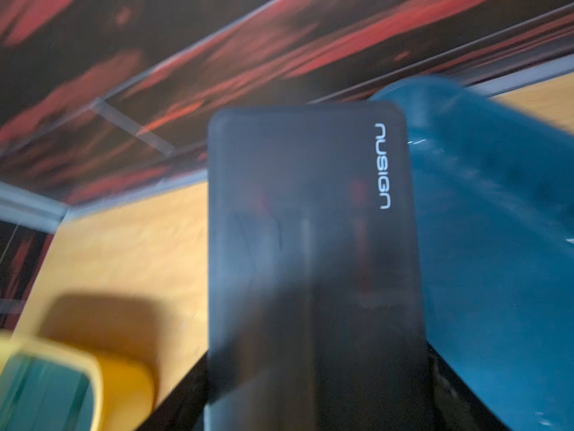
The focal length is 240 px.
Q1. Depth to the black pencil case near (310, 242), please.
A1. roughly 7.4 cm

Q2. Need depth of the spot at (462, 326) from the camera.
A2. roughly 18.1 cm

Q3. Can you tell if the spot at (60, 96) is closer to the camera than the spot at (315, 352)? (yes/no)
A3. no

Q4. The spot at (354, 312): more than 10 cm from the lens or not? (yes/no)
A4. no

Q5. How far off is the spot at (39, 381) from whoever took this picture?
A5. roughly 38.0 cm

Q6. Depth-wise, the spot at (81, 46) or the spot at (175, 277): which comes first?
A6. the spot at (81, 46)

